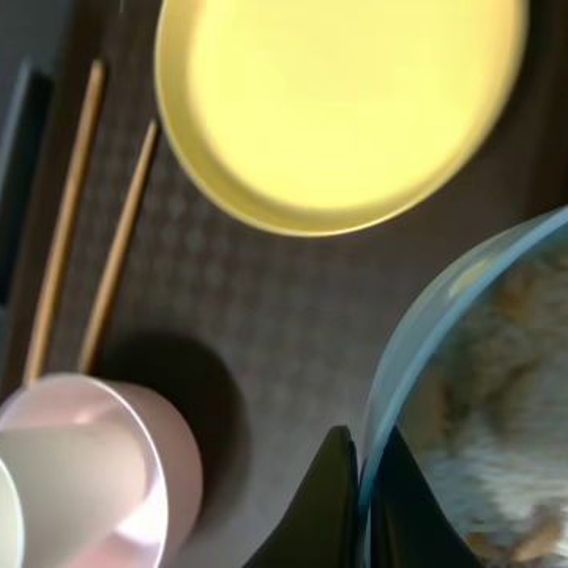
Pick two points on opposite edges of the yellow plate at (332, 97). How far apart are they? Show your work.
True size ≈ 17.3 cm
Edges: (161, 117), (496, 117)
Size in the image = 496 - 161 = 335 px
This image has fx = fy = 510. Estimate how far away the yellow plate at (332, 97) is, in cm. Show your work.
Depth = focal length * true size / size in the image = 510 * 17.3 / 335 = 26.3 cm
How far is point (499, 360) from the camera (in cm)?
12.2
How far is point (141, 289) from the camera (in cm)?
29.9
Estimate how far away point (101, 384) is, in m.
0.247
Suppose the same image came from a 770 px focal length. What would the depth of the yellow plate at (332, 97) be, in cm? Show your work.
Depth = focal length * true size / size in the image = 770 * 17.3 / 335 = 39.8 cm
